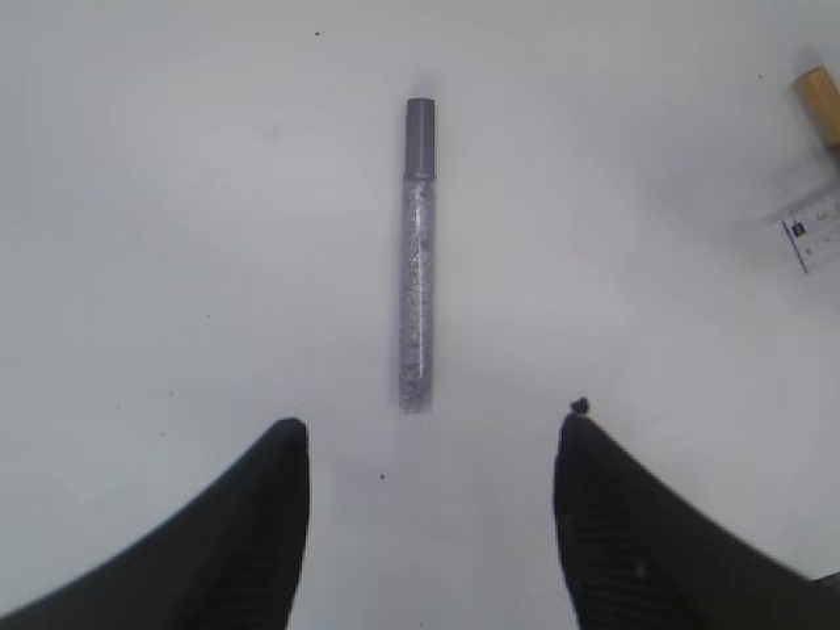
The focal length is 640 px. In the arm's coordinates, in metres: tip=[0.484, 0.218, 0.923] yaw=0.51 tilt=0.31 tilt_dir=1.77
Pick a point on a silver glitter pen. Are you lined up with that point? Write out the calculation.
Silver glitter pen: at (418, 180)
Where the gripper would land: (392, 348)
Gap right in the image ≈ 0.009 m
Gap up in the image ≈ 0.071 m
Image right, in the arm's axes = (cos(yaw), sin(yaw)) = (cos(0.51), sin(0.51)) = (0.873, 0.488)
Image up, in the arm's axes = (-sin(yaw), cos(yaw)) = (-0.488, 0.873)
Move = gap right × image right + gap up × image up = 0.009 × (0.873, 0.488) + 0.071 × (-0.488, 0.873) = (-0.027, 0.066) m
New position = tip + move = (0.484, 0.218) + (-0.027, 0.066) = (0.457, 0.284) m
Distance to move = √((-0.027)² + 0.066²) = 0.071 m
Lined up (within 0.02 m)? 0.071 ≥ 0.02, so no
